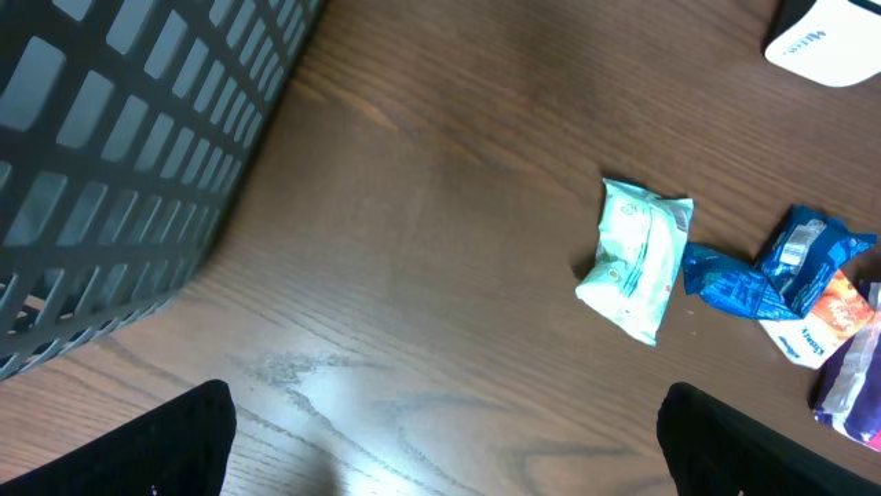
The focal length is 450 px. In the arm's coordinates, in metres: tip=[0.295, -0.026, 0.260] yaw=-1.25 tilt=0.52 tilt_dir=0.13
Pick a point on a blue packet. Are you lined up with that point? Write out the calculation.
Blue packet: pixel (815, 247)
Going straight down, the gripper lands at: (406, 306)
Gap right in the image: about 0.326 m
Gap up in the image: about 0.051 m
Image right, in the arm's axes = (cos(yaw), sin(yaw)) = (cos(-1.25), sin(-1.25)) = (0.315, -0.949)
Image up, in the arm's axes = (-sin(yaw), cos(yaw)) = (0.949, 0.315)
Move = gap right * image right + gap up * image up = 0.326 * (0.315, -0.949) + 0.051 * (0.949, 0.315) = (0.151, -0.293) m
Target = tip + move = (0.295, -0.026) + (0.151, -0.293) = (0.446, -0.319) m
Length of the move = sqrt(0.151^2 + (-0.293)^2) = 0.330 m
Lined up (within 0.02 m)? 0.330 >= 0.02, so no
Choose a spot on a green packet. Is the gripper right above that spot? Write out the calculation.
Green packet: pixel (625, 288)
Going straight down, the gripper lands at: (406, 306)
Gap right in the image: about 0.167 m
Gap up in the image: about 0.016 m
Image right, in the arm's axes = (cos(yaw), sin(yaw)) = (cos(-1.25), sin(-1.25)) = (0.315, -0.949)
Image up, in the arm's axes = (-sin(yaw), cos(yaw)) = (0.949, 0.315)
Move = gap right * image right + gap up * image up = 0.167 * (0.315, -0.949) + 0.016 * (0.949, 0.315) = (0.068, -0.153) m
Target = tip + move = (0.295, -0.026) + (0.068, -0.153) = (0.363, -0.179) m
Length of the move = sqrt(0.068^2 + (-0.153)^2) = 0.167 m
Lined up (within 0.02 m)? 0.167 >= 0.02, so no
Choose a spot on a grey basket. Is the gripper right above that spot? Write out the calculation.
Grey basket: pixel (142, 80)
Going straight down, the gripper lands at: (406, 306)
Gap right in the image: about -0.110 m
Gap up in the image: about 0.103 m
Image right, in the arm's axes = (cos(yaw), sin(yaw)) = (cos(-1.25), sin(-1.25)) = (0.315, -0.949)
Image up, in the arm's axes = (-sin(yaw), cos(yaw)) = (0.949, 0.315)
Move = gap right * image right + gap up * image up = -0.110 * (0.315, -0.949) + 0.103 * (0.949, 0.315) = (0.063, 0.137) m
Target = tip + move = (0.295, -0.026) + (0.063, 0.137) = (0.358, 0.111) m
Length of the move = sqrt(0.063^2 + 0.137^2) = 0.151 m
Lined up (within 0.02 m)? 0.151 >= 0.02, so no
